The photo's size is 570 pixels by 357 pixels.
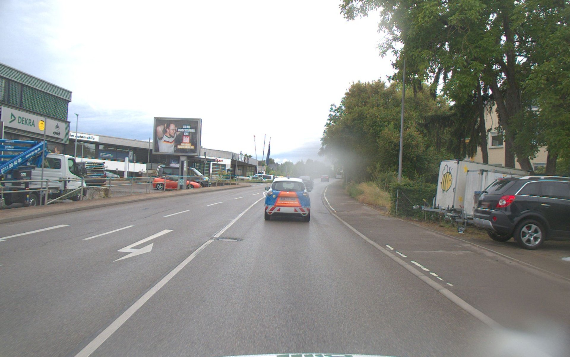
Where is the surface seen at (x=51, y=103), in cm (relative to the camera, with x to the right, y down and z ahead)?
(-1621, -464, 3268)

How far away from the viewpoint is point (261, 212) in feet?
65.6

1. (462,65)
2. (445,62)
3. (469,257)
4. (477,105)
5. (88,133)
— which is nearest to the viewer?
(469,257)

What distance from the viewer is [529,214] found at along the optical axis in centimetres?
1187

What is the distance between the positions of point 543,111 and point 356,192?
1813 centimetres

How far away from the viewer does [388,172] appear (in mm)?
34700

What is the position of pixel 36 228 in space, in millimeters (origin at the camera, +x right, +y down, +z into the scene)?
(-6251, 1251, 11844)

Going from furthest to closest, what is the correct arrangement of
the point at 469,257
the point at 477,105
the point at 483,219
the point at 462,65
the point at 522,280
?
the point at 477,105, the point at 462,65, the point at 483,219, the point at 469,257, the point at 522,280

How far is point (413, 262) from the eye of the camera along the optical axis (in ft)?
29.0

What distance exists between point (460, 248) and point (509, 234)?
3094 millimetres

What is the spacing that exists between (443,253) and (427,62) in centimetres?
1063

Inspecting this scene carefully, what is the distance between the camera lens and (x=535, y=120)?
19.8 metres

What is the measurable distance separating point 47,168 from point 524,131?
65.9ft

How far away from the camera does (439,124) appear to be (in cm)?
2599

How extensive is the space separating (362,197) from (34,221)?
2099cm

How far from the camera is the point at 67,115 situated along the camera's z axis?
33120mm

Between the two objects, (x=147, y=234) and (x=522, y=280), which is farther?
(x=147, y=234)

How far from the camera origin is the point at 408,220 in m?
18.0

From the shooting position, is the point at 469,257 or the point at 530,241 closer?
the point at 469,257

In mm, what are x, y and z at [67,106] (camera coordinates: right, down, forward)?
(-15387, -4522, 33143)

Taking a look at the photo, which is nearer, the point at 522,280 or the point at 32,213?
the point at 522,280

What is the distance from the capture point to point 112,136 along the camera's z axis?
69.0 metres

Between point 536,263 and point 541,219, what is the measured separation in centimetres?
303
